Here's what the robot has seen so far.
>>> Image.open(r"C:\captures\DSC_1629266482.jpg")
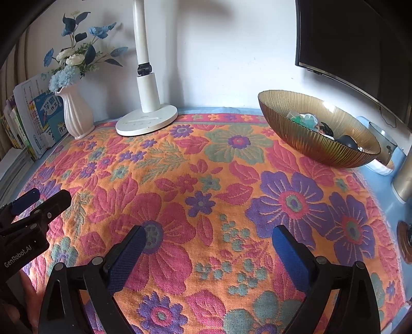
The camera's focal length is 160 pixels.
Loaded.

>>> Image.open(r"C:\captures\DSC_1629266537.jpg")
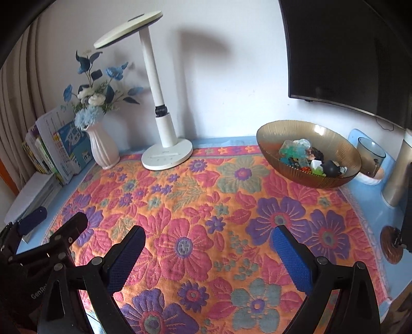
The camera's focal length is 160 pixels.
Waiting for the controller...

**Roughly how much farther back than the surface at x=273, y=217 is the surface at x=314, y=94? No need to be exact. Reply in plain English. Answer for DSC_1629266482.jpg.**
Roughly 20 cm farther from the camera.

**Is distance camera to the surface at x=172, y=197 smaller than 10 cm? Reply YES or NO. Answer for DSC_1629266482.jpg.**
NO

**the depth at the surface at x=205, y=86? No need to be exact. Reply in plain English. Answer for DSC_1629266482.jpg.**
It's roughly 39 cm from the lens.

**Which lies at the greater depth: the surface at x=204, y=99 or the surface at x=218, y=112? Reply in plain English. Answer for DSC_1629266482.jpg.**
My answer is the surface at x=204, y=99.

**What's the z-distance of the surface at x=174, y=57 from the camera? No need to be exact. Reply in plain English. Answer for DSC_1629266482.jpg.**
It's 33 cm away.

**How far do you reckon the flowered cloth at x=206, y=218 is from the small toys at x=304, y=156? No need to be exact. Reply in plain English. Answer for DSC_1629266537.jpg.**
roughly 27 cm

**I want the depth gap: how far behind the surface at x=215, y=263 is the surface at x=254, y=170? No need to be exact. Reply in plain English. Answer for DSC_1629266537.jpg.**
Roughly 15 cm farther from the camera.

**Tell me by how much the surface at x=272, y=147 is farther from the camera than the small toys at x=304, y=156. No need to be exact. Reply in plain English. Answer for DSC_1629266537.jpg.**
Estimated 6 cm.

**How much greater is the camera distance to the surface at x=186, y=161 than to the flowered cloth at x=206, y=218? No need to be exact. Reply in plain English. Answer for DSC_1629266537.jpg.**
15 cm farther.

